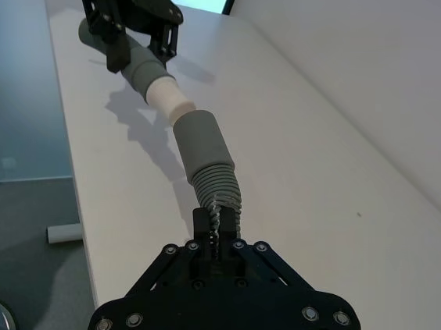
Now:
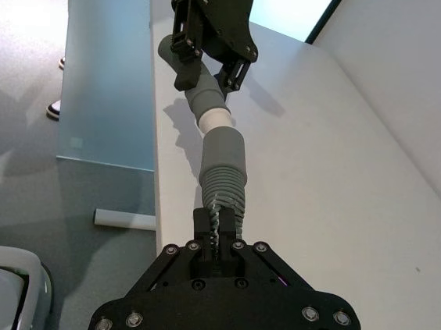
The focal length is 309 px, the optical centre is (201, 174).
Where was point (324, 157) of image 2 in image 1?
[256, 124]
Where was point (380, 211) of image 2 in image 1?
[318, 166]
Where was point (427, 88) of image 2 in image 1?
[340, 39]
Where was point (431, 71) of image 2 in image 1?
[340, 22]
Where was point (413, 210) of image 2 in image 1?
[348, 158]
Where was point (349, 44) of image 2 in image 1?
[263, 9]
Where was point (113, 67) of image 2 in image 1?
[28, 74]
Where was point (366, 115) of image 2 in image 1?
[291, 75]
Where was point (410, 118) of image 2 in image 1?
[331, 71]
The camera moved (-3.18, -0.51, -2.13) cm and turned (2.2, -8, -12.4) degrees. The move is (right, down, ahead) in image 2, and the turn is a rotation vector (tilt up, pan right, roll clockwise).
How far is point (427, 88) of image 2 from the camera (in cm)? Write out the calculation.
Match in image 1: (340, 39)
Lens distortion: small
Without the rotation = (340, 39) rotated by (-2.2, 8, 12.4) degrees = (420, 82)
Disparity in x = 420 - 427 = -7 px, too small to triangulate
Estimated depth ≈ 61.6 cm
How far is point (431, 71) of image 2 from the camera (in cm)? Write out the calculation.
Match in image 1: (340, 22)
Lens distortion: small
Without the rotation = (340, 22) rotated by (-2.2, 8, 12.4) degrees = (424, 64)
Disparity in x = 424 - 431 = -7 px, too small to triangulate
Estimated depth ≈ 61.2 cm
